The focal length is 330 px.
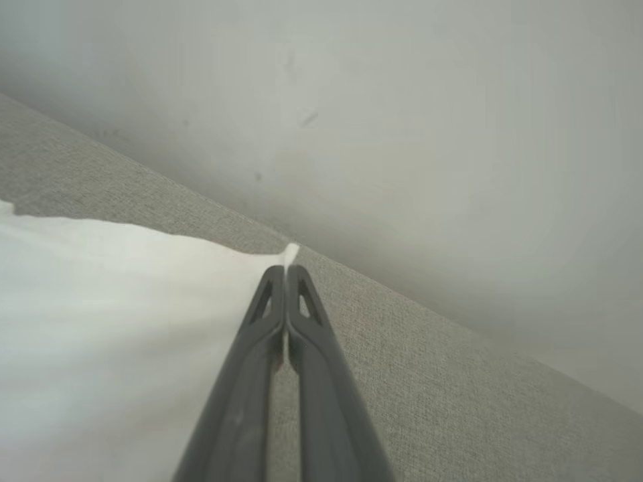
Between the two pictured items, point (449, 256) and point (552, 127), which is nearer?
point (552, 127)

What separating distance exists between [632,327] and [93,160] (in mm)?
513

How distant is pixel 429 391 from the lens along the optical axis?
0.635ft

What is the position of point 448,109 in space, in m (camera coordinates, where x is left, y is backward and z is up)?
(-0.094, -0.252, 0.098)

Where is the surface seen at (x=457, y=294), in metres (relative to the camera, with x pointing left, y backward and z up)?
(-0.158, -0.400, -0.062)

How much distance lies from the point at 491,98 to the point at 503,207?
0.332ft

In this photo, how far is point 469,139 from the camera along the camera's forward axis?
0.264 metres

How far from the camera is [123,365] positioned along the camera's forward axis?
142mm

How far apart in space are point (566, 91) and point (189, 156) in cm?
34.0

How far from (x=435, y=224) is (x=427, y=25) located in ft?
0.577

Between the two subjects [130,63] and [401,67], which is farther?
[130,63]

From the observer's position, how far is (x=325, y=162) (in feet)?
1.041

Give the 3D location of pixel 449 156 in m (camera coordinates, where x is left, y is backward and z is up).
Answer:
(-0.104, -0.278, 0.070)

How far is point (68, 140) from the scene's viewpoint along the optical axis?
19.6cm

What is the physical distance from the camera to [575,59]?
0.683 feet

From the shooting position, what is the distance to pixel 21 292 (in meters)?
0.136

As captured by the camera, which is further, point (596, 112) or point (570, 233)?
point (570, 233)

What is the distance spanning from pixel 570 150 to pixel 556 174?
22 millimetres

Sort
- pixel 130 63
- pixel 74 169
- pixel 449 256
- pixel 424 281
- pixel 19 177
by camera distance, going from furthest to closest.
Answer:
pixel 424 281 > pixel 449 256 > pixel 130 63 > pixel 74 169 > pixel 19 177

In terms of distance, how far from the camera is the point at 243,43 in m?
0.255

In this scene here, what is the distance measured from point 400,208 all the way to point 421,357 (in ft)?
0.534

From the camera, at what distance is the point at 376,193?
0.327 m

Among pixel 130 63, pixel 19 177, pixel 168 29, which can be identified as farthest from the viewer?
pixel 130 63
